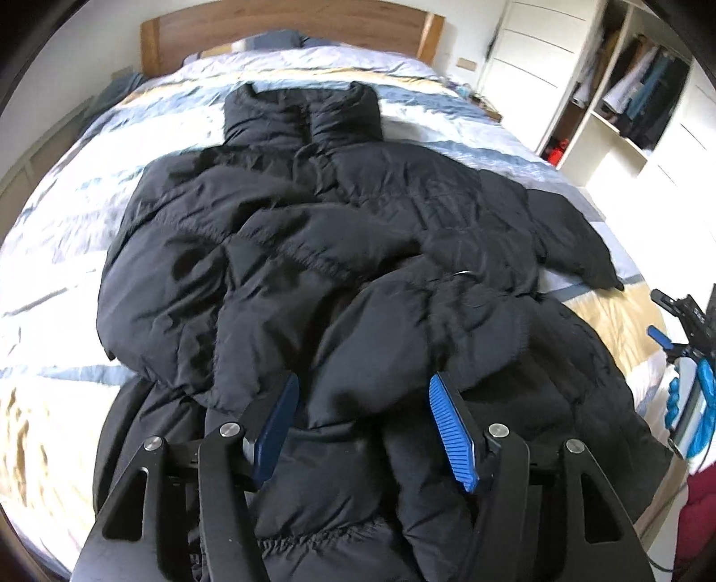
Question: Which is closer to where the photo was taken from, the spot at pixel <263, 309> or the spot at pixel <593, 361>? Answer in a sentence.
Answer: Between the spot at pixel <593, 361> and the spot at pixel <263, 309>, the nearer to the camera turns out to be the spot at pixel <263, 309>.

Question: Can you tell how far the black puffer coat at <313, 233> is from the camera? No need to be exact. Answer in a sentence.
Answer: The camera is separated from the black puffer coat at <313, 233> by 18 cm.

